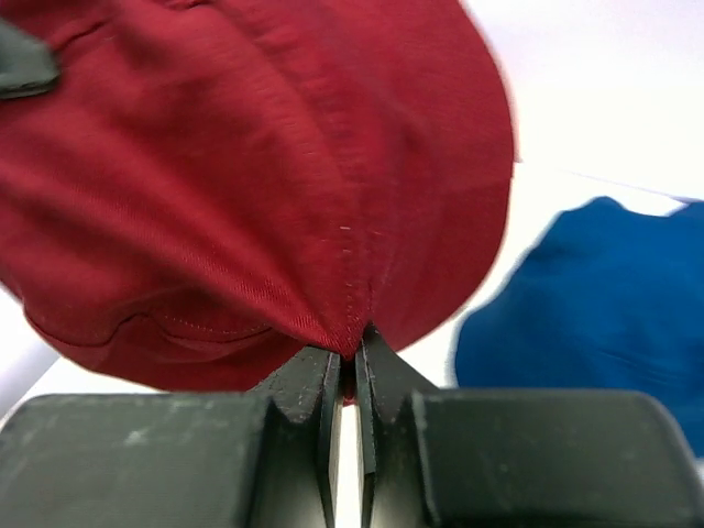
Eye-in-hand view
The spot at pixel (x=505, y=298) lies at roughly 12 in from the camera.
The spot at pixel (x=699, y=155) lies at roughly 19 in from the camera.
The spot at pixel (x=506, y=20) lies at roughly 19 in from the camera.
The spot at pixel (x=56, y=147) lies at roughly 6 in from the camera.
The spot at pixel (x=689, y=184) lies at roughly 20 in from the camera.
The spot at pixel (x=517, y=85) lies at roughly 21 in from the camera.
